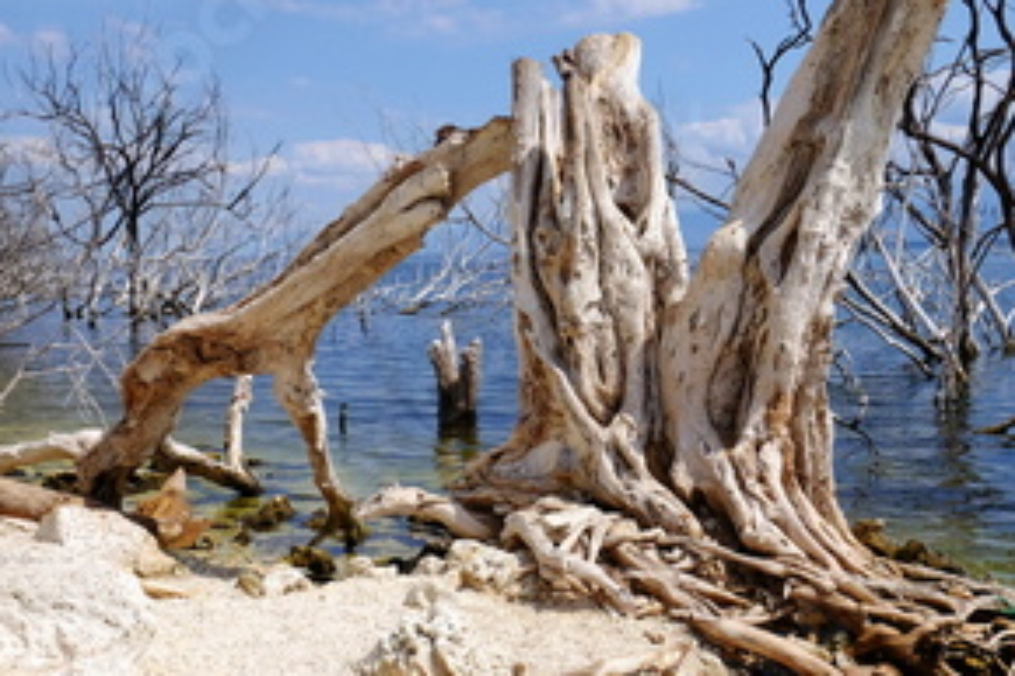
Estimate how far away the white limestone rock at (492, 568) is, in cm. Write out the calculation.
Endpoints: (443, 556), (530, 580)
True size ≈ 39.6 cm
Size in the image = √((530 - 443)² + (580 - 556)²) = 90 px
Focal length ≈ 1280 px
Depth = focal length × true size / size in the image = 1280 × 39.6 / 90 = 563.2 cm
